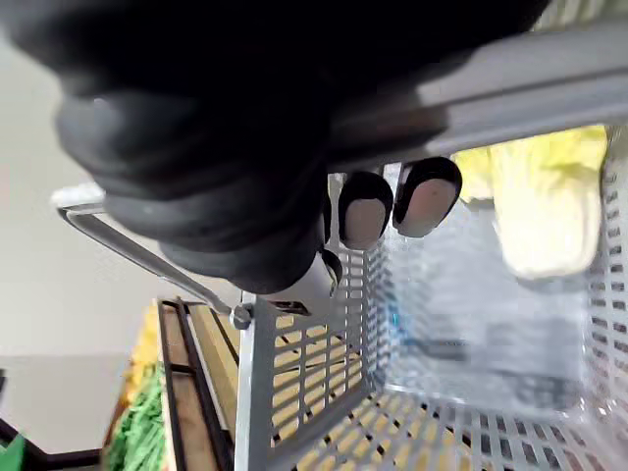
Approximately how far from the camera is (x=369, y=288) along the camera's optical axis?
1.265ft

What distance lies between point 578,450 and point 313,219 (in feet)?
1.03

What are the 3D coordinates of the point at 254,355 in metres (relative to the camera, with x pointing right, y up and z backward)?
(-0.040, -0.083, -0.226)

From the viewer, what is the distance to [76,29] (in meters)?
0.04

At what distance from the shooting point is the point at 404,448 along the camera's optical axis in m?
0.26

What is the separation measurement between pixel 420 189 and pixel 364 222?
2.0cm

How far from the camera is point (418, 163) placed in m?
0.09

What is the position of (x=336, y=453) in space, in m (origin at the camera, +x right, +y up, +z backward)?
(0.025, -0.177, -0.254)

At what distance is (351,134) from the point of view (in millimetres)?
64

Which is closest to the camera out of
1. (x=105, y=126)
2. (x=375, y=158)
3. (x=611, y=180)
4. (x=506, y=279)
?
(x=105, y=126)

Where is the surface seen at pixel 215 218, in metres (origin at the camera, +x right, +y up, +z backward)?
(-0.016, 0.005, -0.051)

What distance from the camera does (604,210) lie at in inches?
9.26

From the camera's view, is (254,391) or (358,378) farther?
(358,378)

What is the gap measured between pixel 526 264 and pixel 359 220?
232 millimetres

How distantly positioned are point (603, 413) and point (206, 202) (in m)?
0.35

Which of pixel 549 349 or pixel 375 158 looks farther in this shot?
pixel 549 349

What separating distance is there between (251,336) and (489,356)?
255 millimetres

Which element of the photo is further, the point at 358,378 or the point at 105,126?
the point at 358,378

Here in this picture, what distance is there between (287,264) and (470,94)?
0.05m

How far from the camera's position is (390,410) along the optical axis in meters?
0.32

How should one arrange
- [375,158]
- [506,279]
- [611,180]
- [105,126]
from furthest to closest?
[506,279]
[611,180]
[375,158]
[105,126]

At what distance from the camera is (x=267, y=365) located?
0.24m

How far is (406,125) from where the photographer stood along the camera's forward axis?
0.208 feet
